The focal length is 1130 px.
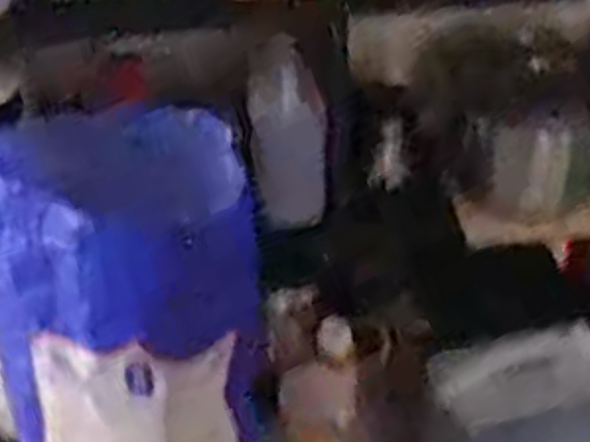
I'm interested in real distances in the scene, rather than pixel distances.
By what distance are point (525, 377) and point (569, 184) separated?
27.3 cm

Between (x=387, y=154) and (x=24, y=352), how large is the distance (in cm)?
54.5

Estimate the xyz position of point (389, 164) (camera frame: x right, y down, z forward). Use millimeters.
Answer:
(130, -77, 1557)

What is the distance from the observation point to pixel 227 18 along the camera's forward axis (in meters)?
1.409

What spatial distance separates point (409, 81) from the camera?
4.857 feet

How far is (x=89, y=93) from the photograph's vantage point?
1454 millimetres

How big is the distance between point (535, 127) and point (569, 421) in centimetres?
41.0

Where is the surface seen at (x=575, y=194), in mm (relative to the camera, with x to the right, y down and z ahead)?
(365, -35, 1478)

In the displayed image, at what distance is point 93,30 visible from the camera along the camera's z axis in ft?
4.645

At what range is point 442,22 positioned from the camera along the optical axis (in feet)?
4.598

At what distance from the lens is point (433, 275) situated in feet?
5.274

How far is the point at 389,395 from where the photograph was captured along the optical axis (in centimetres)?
155.9

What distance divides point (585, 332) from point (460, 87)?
380mm

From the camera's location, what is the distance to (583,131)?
1424 millimetres

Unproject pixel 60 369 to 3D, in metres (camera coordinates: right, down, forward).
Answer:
(-0.279, 0.177, 1.348)

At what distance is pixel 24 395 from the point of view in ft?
4.813
